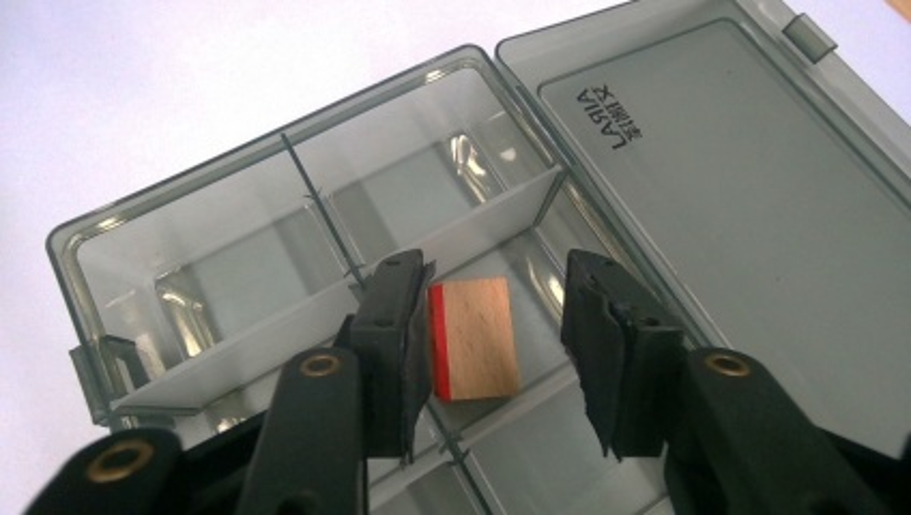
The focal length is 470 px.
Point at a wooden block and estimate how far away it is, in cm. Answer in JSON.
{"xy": [475, 368], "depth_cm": 13.6}
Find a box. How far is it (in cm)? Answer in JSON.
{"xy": [664, 138], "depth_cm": 17.2}
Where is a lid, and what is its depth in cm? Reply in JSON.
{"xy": [731, 142], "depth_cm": 17.7}
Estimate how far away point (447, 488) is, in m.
0.140
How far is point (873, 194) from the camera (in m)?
0.175
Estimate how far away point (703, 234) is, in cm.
16.3
